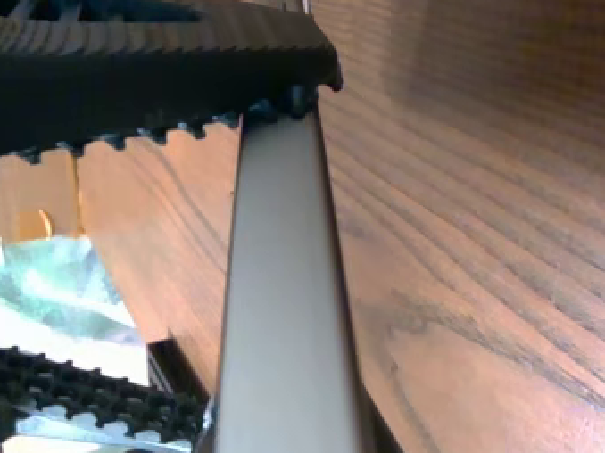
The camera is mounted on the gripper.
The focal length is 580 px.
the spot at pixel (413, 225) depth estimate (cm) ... 19.6
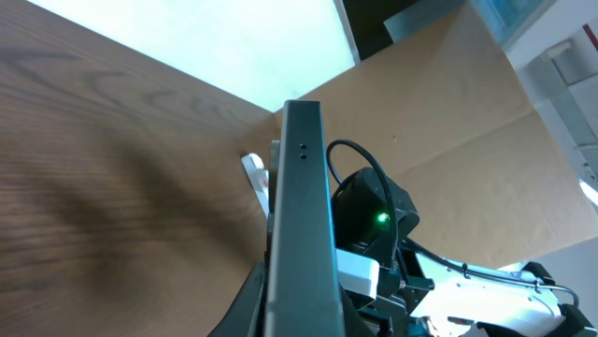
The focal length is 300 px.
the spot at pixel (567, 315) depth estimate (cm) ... 33.5
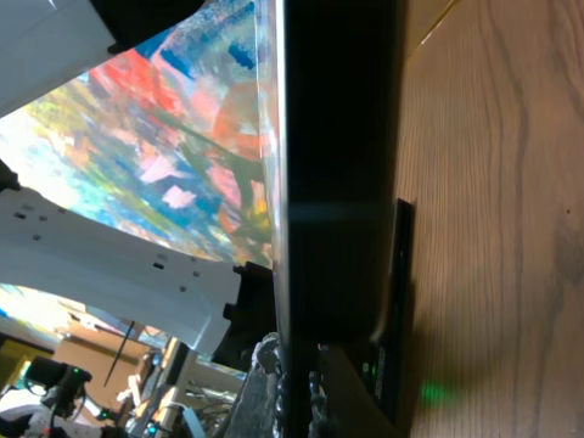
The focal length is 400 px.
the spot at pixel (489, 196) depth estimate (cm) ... 35.9
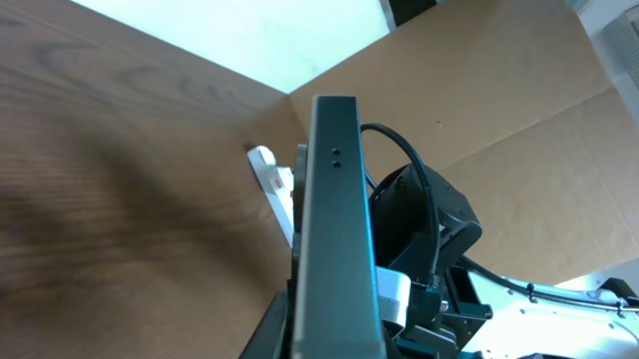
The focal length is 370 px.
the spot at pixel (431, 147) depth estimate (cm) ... 102.8
